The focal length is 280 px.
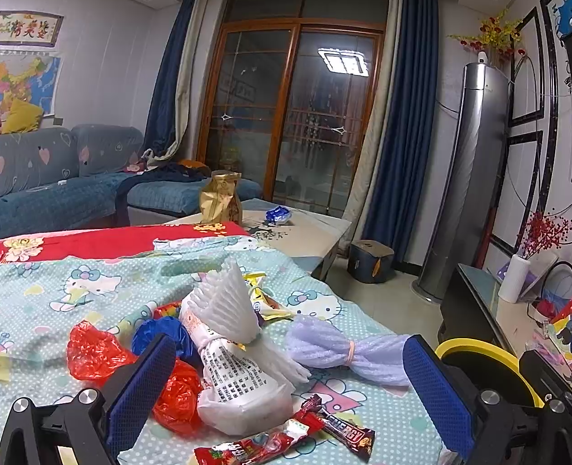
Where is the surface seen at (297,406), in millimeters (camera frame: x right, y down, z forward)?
(11, 163, 226)

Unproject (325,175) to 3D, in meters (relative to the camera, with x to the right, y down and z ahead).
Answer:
(0.372, -0.541, 2.572)

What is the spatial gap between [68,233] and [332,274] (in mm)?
1706

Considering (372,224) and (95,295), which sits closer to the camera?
(95,295)

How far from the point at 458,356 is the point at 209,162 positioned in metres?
2.915

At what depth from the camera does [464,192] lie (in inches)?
62.48

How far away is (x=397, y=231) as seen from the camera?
82.61 inches

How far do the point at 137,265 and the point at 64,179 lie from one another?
2.387 m

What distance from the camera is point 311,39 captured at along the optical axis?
7.430 feet

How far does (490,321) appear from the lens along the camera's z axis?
2.455 feet

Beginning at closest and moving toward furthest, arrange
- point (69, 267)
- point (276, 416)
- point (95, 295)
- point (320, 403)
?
point (276, 416)
point (320, 403)
point (95, 295)
point (69, 267)

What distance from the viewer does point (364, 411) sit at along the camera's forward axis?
227 mm

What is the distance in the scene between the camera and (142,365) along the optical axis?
0.077 meters

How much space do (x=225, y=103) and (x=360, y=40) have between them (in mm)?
1507

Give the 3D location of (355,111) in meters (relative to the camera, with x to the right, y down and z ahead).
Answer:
(0.634, -1.132, 2.353)

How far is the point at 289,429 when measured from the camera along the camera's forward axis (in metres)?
0.188

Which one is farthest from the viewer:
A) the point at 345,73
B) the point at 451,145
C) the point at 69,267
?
the point at 345,73

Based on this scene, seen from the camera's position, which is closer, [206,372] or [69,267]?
[206,372]

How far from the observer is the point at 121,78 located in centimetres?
254.3

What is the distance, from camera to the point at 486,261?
1.657 metres

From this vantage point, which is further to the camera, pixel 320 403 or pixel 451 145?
pixel 451 145

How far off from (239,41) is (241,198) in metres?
1.816

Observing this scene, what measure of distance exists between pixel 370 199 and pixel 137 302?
6.630 ft
